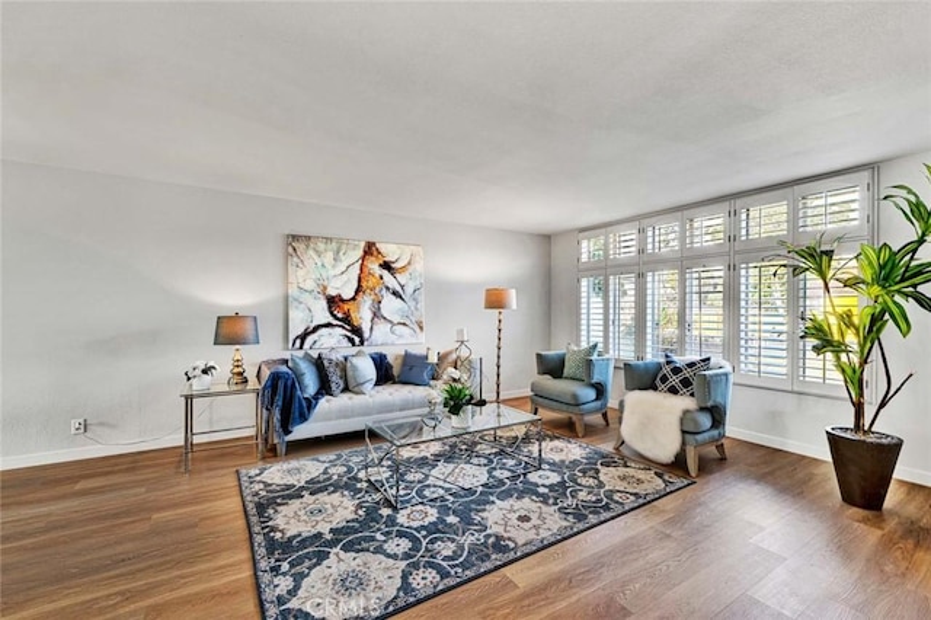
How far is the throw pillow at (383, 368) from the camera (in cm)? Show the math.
Opposite edges: (377, 351), (385, 384)
Actual size ≈ 38.4 cm
Size in pixels = √((385 − 377)² + (384 − 351)²) = 34 px
Focal length ≈ 420 px
Distance = focal length × actual size ÷ size in pixels = 420 × 38.4 ÷ 34 = 474.4 cm
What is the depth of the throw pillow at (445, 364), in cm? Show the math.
Opposite edges: (444, 350), (441, 378)
Actual size ≈ 32.7 cm
Size in pixels = √((444 − 441)² + (378 − 350)²) = 28 px
Distance = focal length × actual size ÷ size in pixels = 420 × 32.7 ÷ 28 = 490.5 cm
